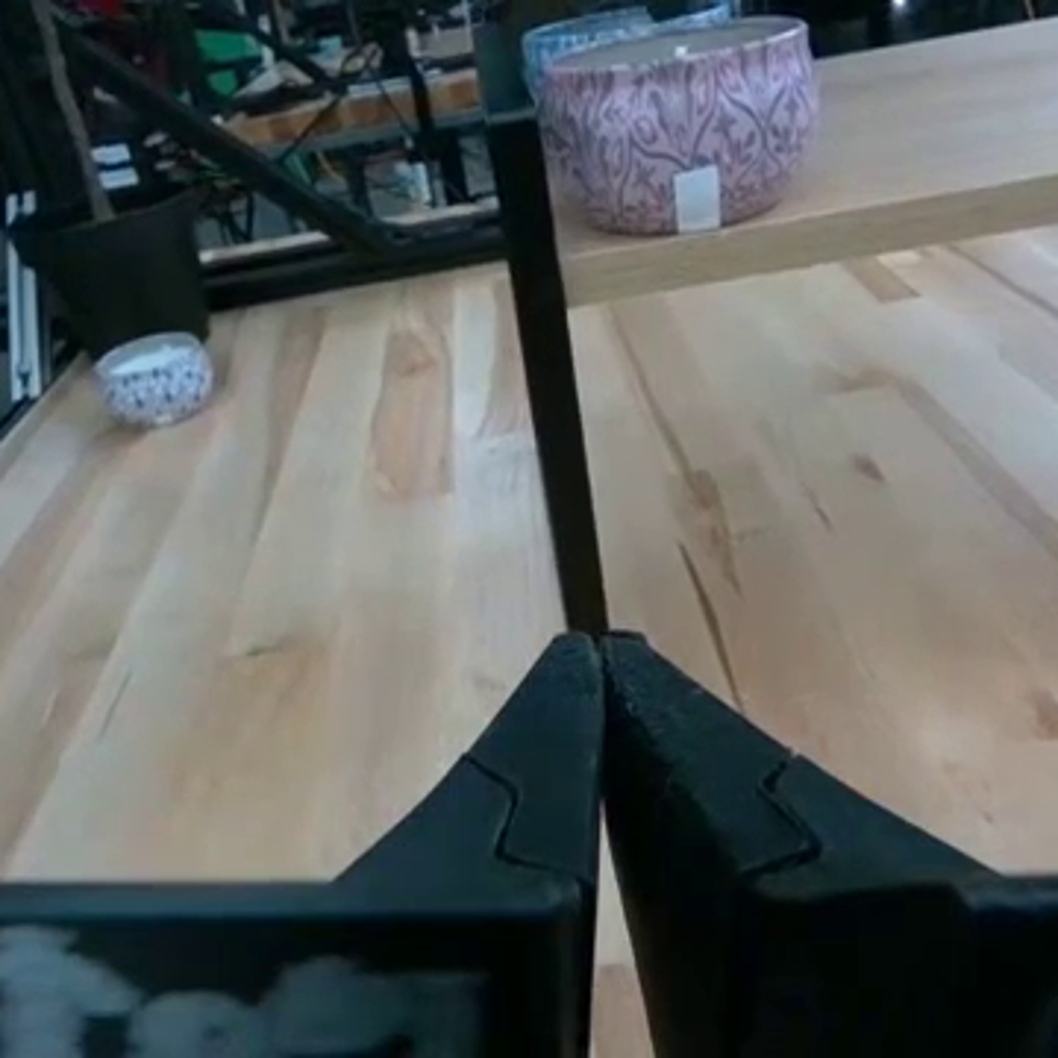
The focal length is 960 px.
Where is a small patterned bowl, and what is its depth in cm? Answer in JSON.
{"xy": [154, 371], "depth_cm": 53.8}
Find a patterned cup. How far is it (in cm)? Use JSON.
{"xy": [677, 107], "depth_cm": 19.2}
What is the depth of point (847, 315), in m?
0.520
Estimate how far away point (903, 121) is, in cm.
26.5
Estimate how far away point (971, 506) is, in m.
0.358
